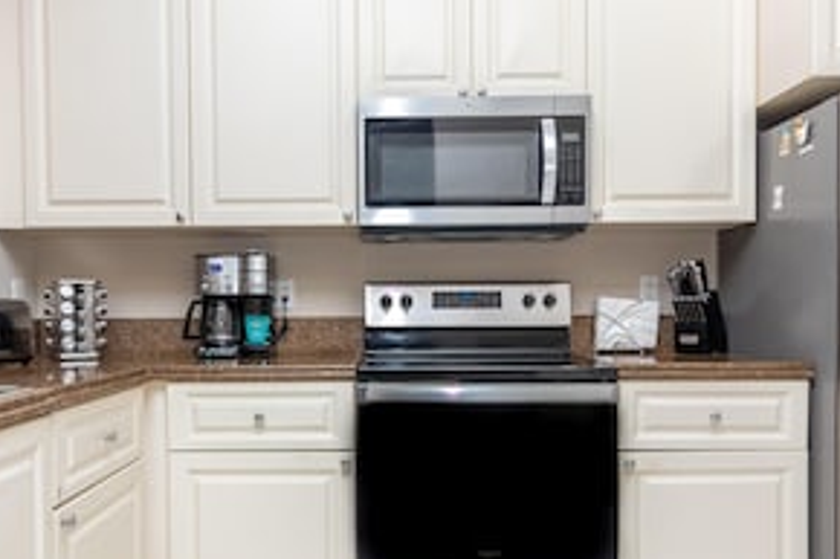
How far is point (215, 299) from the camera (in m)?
2.702
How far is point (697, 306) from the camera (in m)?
2.699
